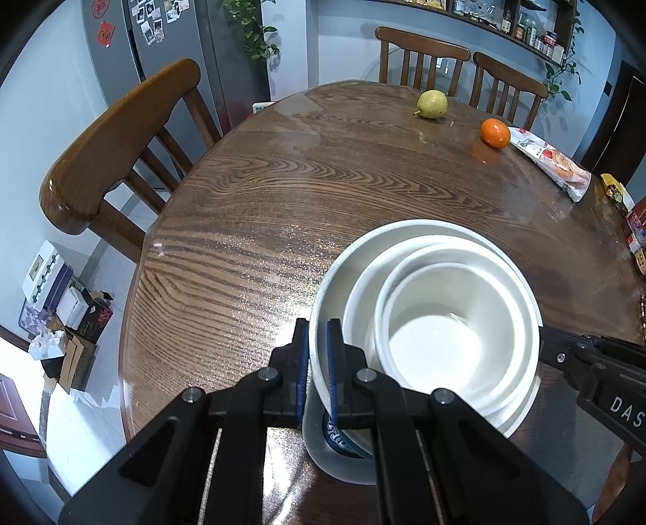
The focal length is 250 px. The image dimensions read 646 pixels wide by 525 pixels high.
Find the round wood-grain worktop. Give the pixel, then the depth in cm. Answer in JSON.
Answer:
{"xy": [323, 210], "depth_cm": 24.5}

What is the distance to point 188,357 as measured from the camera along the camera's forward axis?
0.166 meters

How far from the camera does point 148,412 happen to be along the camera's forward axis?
0.137m

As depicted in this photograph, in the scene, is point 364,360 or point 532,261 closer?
point 364,360

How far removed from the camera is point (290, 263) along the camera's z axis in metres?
0.213

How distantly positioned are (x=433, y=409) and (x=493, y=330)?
9.8 centimetres

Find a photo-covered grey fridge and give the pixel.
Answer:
[170,45]

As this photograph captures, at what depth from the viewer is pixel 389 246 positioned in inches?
5.51

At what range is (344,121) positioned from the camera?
35.2 cm

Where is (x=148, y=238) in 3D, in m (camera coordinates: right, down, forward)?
(-0.199, -0.030, 0.229)

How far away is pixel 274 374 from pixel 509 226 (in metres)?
0.306

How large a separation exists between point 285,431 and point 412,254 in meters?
0.142

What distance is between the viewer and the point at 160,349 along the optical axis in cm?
16.7

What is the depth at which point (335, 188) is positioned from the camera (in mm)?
263

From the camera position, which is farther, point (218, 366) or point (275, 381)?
point (218, 366)

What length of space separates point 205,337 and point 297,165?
0.722 ft

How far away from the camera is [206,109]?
409 millimetres

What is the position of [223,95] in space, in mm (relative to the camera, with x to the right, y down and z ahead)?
(-450, -753, 846)

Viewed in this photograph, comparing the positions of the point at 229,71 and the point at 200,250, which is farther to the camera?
the point at 229,71
